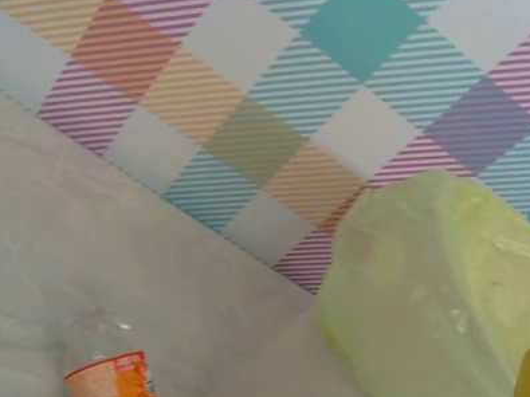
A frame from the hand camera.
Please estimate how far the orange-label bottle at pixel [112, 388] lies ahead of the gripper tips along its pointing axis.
20.8 cm

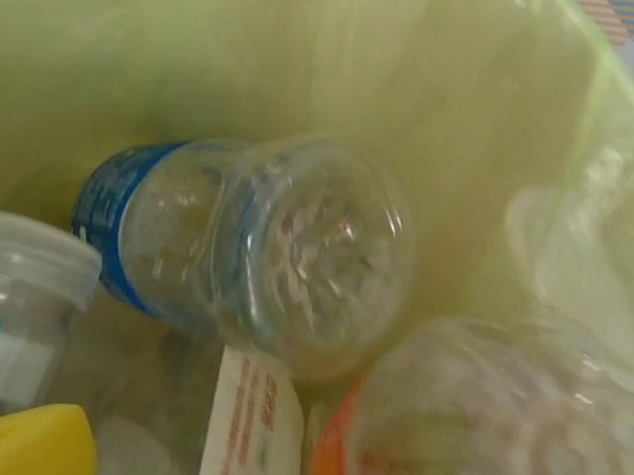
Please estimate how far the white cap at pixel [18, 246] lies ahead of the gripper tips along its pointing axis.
6.8 cm

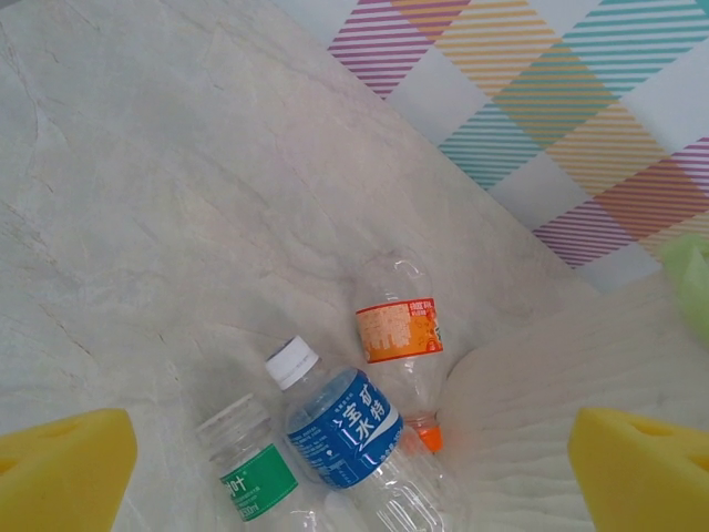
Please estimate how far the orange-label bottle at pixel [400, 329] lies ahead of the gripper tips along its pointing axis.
20.1 cm

